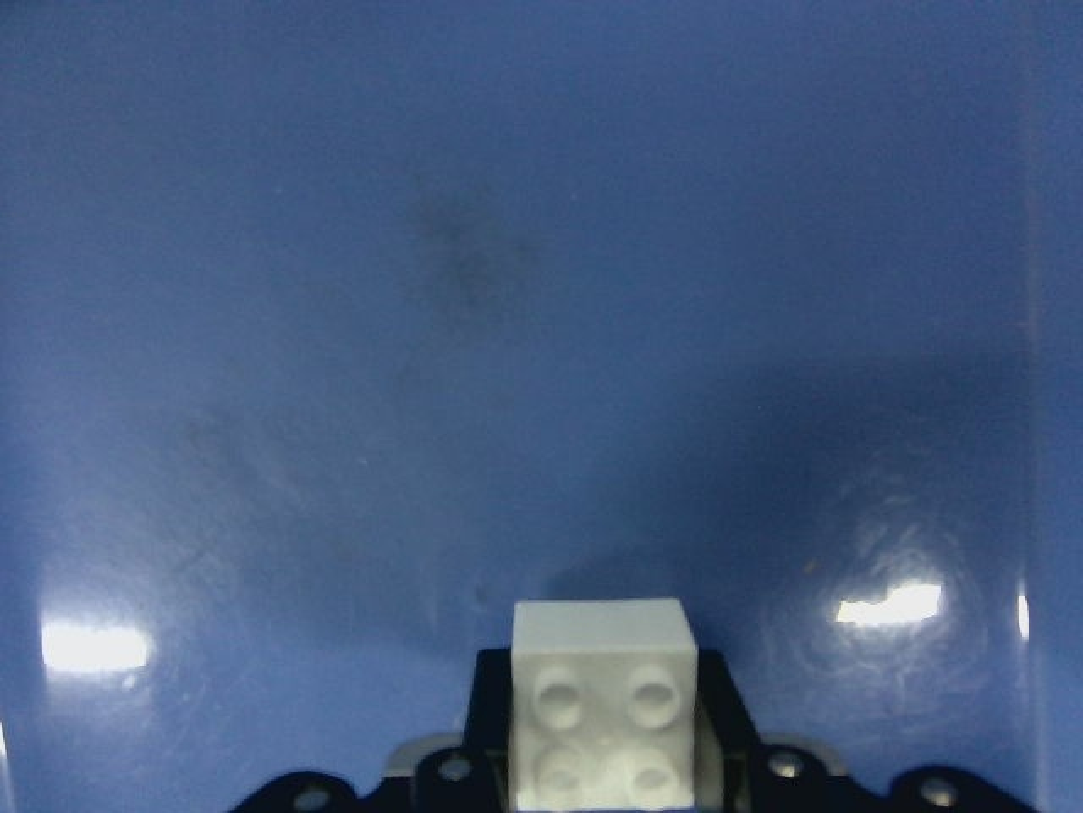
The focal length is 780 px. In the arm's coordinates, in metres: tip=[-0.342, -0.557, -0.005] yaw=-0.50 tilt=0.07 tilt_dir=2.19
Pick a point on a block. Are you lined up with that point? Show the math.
Block: pixel (603, 669)
Spot straight below the gripper: (606, 691)
Gap right in the image ≈ 0.000 m
Gap up in the image ≈ 0.013 m
Image right, in the arm's axes = (cos(yaw), sin(yaw)) = (cos(-0.50), sin(-0.50)) = (0.878, -0.479)
Image up, in the arm's axes = (-sin(yaw), cos(yaw)) = (0.479, 0.878)
Move = gap right × image right + gap up × image up = 0.000 × (0.878, -0.479) + 0.013 × (0.479, 0.878) = (0.006, 0.011) m
Target = tip + move = (-0.342, -0.557) + (0.006, 0.011) = (-0.336, -0.546) m
Length of the move = √(0.006² + 0.011²) = 0.013 m
Lined up (within 0.02 m)? 0.013 < 0.02, so yes
